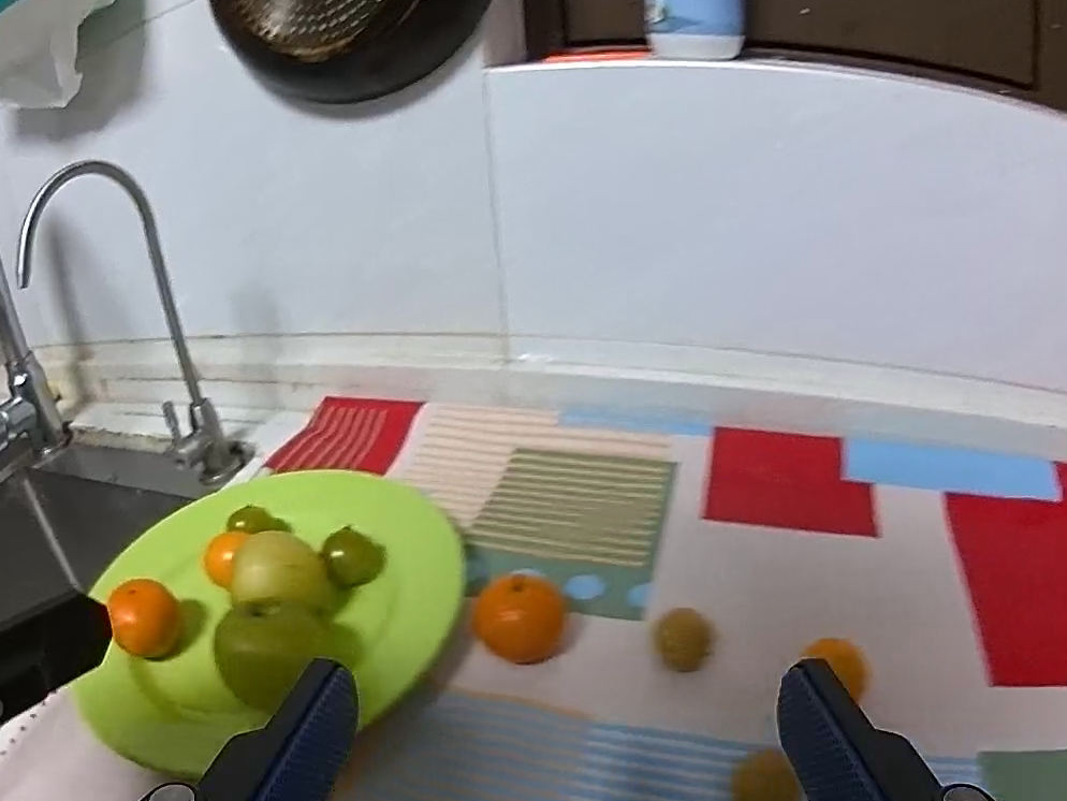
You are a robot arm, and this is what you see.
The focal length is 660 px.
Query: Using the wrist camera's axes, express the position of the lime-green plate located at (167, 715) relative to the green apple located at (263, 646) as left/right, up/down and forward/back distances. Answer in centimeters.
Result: Left: 6.0 centimeters / down: 4.0 centimeters / forward: 0.8 centimeters
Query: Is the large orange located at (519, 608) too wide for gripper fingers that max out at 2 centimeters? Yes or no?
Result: Yes
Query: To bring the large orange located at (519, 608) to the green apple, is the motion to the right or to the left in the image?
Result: Left
